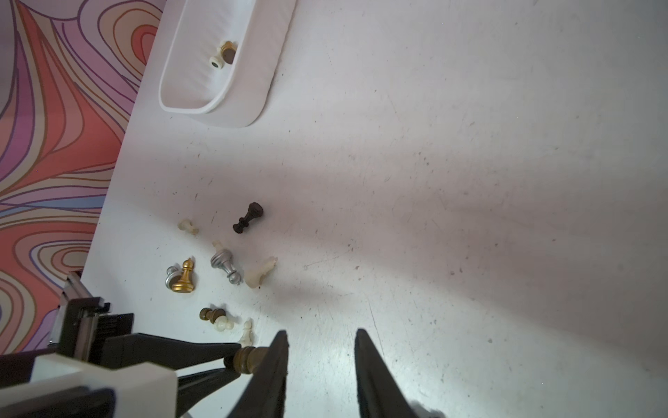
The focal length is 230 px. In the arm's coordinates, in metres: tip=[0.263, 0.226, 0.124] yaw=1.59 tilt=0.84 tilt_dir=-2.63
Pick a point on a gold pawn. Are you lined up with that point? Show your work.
Gold pawn: pixel (184, 277)
Going straight down, the gripper lands at: (390, 307)
Gap right in the image ≈ -0.267 m
Gap up in the image ≈ 0.018 m
Image right, in the arm's axes = (cos(yaw), sin(yaw)) = (cos(1.59), sin(1.59)) = (-0.019, 1.000)
Image up, in the arm's axes = (-sin(yaw), cos(yaw)) = (-1.000, -0.019)
Move = gap right × image right + gap up × image up = -0.267 × (-0.019, 1.000) + 0.018 × (-1.000, -0.019) = (-0.013, -0.267) m
Goal = tip + move = (0.263, 0.226) + (-0.013, -0.267) = (0.250, -0.041) m
Distance to move = √((-0.013)² + (-0.267)²) = 0.267 m
Lined up (within 0.02 m)? 0.267 ≥ 0.02, so no
